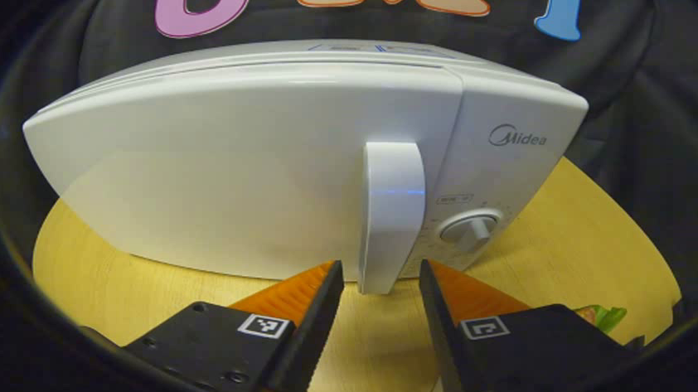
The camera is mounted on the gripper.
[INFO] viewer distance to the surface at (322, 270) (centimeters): 14.0
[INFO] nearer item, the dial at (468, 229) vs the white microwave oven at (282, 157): white microwave oven
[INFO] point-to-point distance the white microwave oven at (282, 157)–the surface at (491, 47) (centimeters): 51.8
